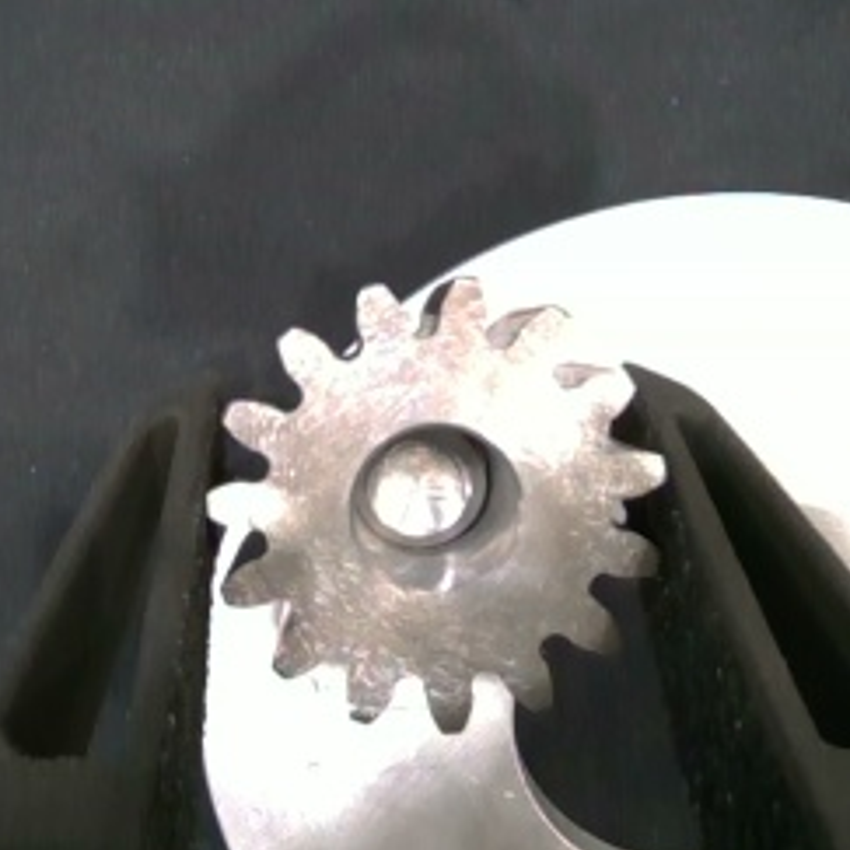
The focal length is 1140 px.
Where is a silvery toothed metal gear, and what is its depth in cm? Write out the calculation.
Pixel: (428, 508)
Endpoints: (420, 685), (454, 280)
Size in the image = √((454 - 420)² + (685 - 280)²) = 406 px
Real size ≈ 3.7 cm
Depth = focal length × real size / size in the image = 1140 × 3.7 / 406 = 10.4 cm
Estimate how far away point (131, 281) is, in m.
0.155
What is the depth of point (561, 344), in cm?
10.0
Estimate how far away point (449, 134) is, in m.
0.146
